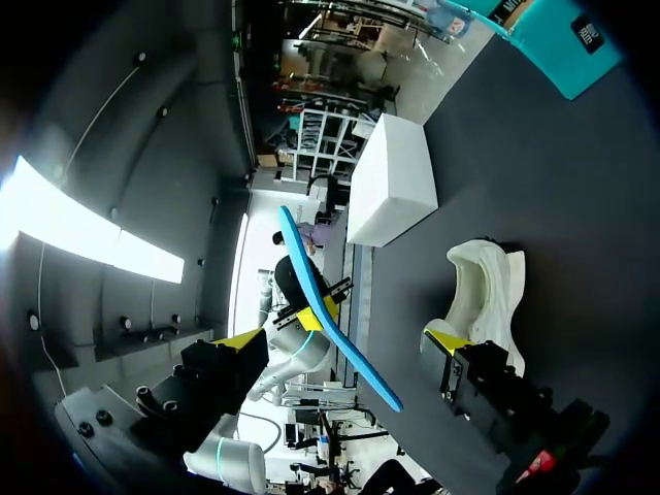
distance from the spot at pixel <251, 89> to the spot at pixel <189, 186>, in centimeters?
Just about 212.6 centimeters.
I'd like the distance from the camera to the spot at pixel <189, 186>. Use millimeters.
3068 millimeters or so.
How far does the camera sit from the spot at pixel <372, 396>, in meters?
The camera is 0.719 meters from the spot at pixel <372, 396>.
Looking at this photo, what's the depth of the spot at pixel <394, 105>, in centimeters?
284.2 centimeters.
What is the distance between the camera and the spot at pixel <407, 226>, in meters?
Somewhere near 0.621 meters.
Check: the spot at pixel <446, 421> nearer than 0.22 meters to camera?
no
